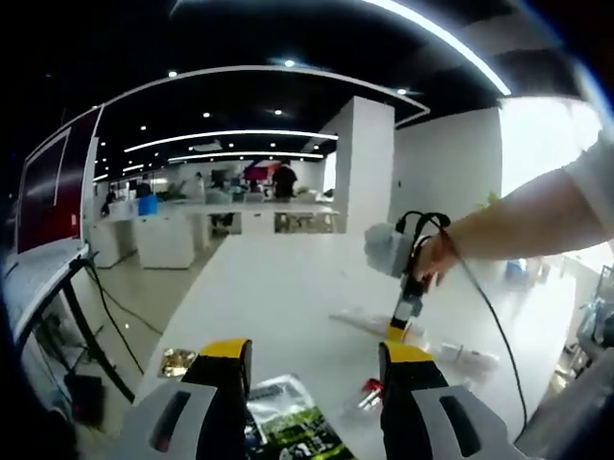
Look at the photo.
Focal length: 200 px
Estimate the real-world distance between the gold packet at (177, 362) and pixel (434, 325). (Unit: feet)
1.6 ft
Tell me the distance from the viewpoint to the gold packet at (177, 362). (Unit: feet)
0.8 ft
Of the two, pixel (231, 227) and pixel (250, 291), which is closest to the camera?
pixel (250, 291)
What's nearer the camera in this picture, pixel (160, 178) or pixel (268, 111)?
pixel (268, 111)
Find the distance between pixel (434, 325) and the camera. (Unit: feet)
1.2 ft
